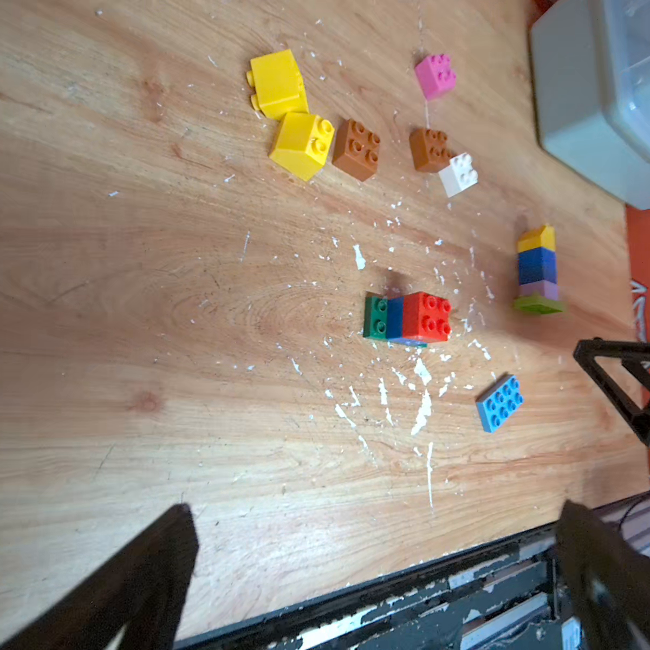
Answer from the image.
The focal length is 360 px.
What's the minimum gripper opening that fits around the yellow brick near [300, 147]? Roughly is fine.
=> 39 millimetres.
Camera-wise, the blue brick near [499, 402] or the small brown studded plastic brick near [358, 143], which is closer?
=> The small brown studded plastic brick.
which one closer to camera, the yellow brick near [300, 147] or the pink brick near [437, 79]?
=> The yellow brick.
